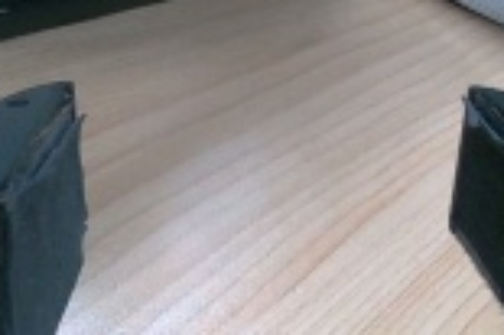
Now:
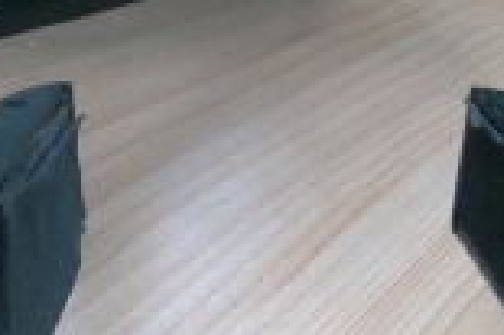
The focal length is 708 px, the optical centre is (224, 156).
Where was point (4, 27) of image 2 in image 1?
[9, 29]
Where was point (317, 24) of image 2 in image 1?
[325, 31]
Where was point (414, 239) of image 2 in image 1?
[419, 250]
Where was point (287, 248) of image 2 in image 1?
[290, 258]
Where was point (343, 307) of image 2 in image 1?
[345, 318]
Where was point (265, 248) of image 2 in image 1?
[267, 257]
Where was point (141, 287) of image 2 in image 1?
[140, 295]
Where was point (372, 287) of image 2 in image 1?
[375, 299]
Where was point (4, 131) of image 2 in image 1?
on the gripper
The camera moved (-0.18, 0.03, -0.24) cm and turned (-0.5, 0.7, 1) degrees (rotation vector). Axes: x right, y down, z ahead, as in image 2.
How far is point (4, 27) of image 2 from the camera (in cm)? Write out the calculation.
Same point in image 1: (9, 29)
Lens distortion: small
Without the rotation = (9, 29) rotated by (0.5, -0.7, -1) degrees = (-3, 26)
Parallax in x = -3 - 4 = -7 px, too small to triangulate
Estimated depth ≈ 23.4 cm
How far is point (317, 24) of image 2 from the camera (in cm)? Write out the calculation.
Same point in image 1: (325, 31)
Lens distortion: small
Without the rotation = (325, 31) rotated by (0.5, -0.7, -1) degrees = (314, 23)
Parallax in x = 314 - 317 = -3 px, too small to triangulate
Estimated depth ≈ 33.0 cm
